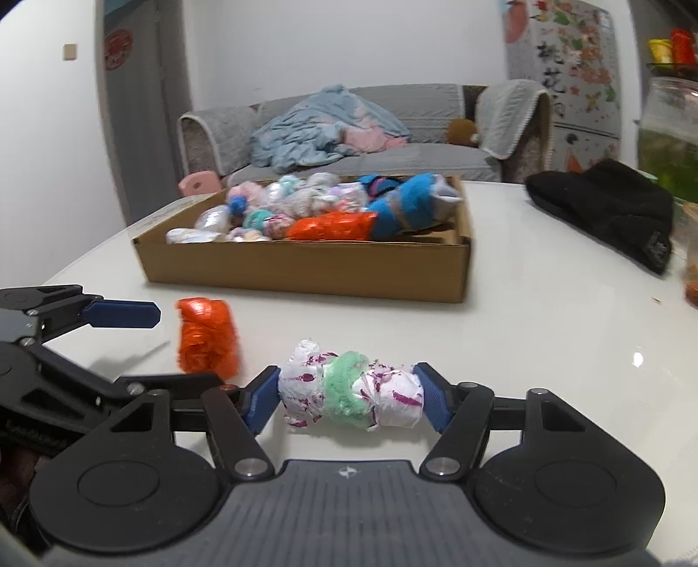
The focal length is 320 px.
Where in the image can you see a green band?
(347, 393)

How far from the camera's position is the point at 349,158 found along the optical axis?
1304 millimetres

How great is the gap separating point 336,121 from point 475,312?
4.824 ft

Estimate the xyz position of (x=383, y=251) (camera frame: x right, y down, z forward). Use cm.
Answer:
(2.3, -2.9, 20.3)

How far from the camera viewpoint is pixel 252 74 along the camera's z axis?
5.369ft

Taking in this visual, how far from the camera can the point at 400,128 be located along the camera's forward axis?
1539mm

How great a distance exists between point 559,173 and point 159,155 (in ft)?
7.610

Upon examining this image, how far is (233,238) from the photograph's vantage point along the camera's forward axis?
0.289 meters

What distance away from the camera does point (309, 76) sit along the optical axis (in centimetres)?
160.8

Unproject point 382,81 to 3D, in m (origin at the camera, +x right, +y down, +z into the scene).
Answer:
(0.207, -1.238, 1.555)

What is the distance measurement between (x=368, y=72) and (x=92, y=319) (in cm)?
192.8

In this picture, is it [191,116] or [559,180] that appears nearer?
[559,180]

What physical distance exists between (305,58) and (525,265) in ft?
6.402

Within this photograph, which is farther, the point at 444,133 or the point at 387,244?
the point at 444,133

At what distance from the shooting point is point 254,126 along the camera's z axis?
156.3 centimetres

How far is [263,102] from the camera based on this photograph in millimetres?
1671

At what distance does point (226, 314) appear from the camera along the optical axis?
16.2 centimetres

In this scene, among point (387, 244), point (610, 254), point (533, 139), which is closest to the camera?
point (387, 244)
